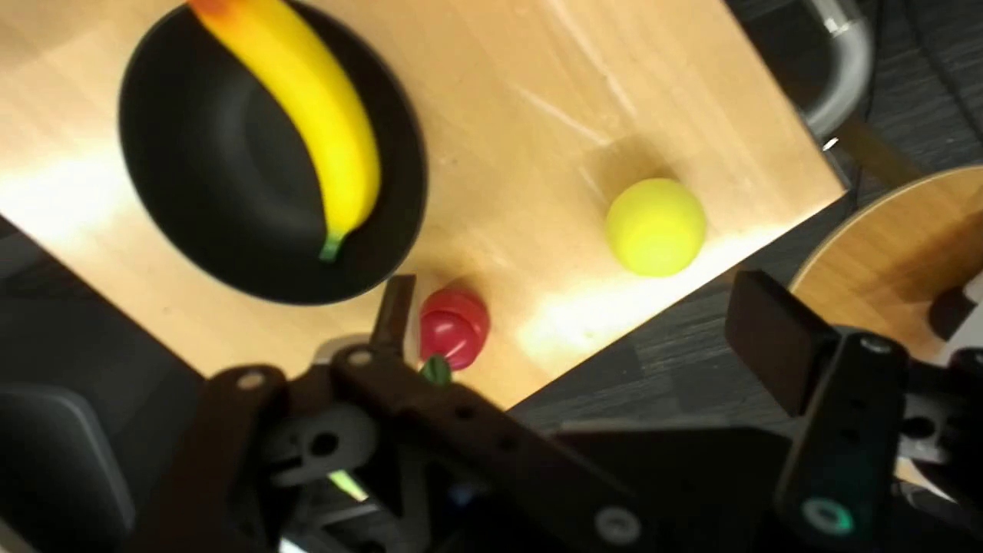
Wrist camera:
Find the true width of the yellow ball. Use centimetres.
5.6cm
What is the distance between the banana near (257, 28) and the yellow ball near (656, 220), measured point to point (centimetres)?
22.4cm
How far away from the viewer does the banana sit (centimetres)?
25.0cm
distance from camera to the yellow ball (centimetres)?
32.1cm
